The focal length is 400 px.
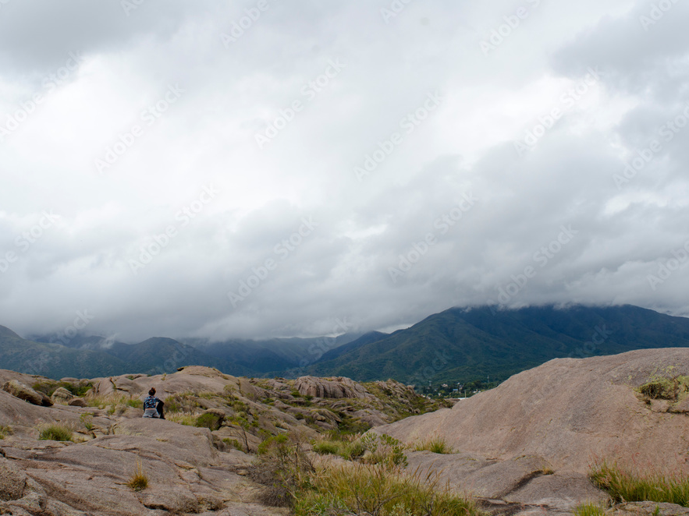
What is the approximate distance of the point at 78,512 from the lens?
618 centimetres

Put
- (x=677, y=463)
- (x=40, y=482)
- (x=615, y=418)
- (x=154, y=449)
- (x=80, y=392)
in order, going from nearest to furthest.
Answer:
1. (x=40, y=482)
2. (x=677, y=463)
3. (x=615, y=418)
4. (x=154, y=449)
5. (x=80, y=392)

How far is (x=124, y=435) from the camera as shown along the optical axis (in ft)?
50.3

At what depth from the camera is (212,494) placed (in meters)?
9.79

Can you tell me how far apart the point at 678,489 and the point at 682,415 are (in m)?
2.57

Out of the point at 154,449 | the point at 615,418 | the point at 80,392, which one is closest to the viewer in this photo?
the point at 615,418

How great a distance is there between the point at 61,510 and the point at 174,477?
206 inches

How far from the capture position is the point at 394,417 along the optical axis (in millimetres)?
72078

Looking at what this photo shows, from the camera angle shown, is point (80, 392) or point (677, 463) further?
point (80, 392)

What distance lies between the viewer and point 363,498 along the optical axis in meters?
7.73

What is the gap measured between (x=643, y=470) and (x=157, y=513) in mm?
9884

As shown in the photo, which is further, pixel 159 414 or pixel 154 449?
pixel 159 414

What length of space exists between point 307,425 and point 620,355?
38.4 meters

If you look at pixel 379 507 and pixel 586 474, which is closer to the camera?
pixel 379 507

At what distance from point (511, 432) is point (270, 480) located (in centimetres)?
747

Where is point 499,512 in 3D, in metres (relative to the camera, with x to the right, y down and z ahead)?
(3.06, 5.03, 7.82)

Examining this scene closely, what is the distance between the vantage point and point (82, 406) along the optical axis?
25388mm

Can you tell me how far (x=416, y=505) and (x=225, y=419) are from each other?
71.2 ft

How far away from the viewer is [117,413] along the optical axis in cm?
2246

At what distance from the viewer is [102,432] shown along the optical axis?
16168mm

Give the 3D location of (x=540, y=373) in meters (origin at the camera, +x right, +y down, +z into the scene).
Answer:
(7.22, 4.29, 14.65)

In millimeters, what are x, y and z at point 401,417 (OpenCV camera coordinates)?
(10838, 30535, 75762)

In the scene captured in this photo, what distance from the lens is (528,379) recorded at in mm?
14606
